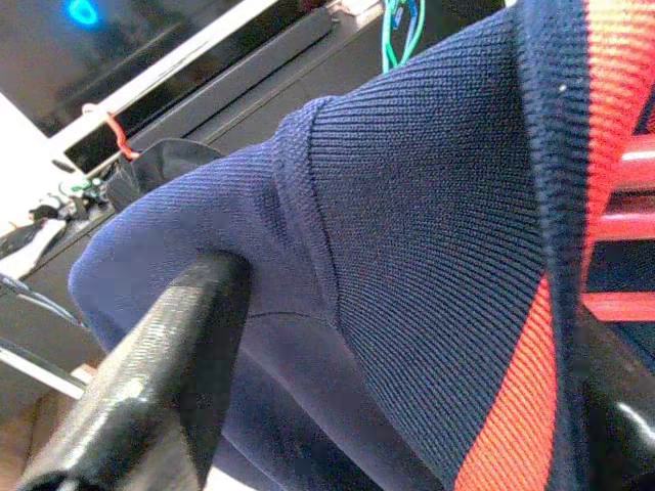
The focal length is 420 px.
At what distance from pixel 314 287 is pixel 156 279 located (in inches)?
1.76

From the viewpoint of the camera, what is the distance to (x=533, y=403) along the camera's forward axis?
60 mm

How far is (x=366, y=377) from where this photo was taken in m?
0.085

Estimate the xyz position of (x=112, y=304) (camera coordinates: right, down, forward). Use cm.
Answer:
(-6.4, 1.8, 12.0)

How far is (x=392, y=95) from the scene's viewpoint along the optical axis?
0.066 metres

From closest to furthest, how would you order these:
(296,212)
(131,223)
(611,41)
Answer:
(611,41) < (296,212) < (131,223)

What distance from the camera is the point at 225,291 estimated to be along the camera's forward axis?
0.267ft

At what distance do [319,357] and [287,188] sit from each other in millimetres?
55

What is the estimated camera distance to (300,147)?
7.4cm

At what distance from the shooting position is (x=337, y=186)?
75 millimetres

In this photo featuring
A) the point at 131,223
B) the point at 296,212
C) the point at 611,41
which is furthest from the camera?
the point at 131,223

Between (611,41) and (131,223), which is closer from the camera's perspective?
(611,41)

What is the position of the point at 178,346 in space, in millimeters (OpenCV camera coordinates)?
(-23, 15, 61)

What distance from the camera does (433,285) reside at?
0.072m

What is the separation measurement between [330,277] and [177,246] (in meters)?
0.041

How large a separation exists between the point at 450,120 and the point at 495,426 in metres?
0.046

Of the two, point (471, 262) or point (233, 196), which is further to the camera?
point (233, 196)

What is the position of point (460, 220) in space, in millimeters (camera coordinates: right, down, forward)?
(20, -4, 66)

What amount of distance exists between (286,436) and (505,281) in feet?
0.360

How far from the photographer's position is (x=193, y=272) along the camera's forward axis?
0.279 ft

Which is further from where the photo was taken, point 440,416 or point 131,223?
point 131,223

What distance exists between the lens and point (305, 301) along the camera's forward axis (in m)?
0.100

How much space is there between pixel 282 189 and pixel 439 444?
5.3cm
